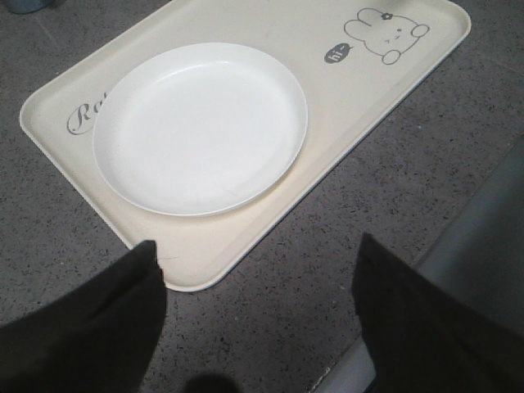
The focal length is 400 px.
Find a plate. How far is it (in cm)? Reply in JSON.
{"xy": [201, 128], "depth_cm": 36.4}
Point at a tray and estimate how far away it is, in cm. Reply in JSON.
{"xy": [357, 55], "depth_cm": 39.2}
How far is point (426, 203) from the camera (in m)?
0.307
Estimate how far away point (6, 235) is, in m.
0.329
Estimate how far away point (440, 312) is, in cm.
7.7
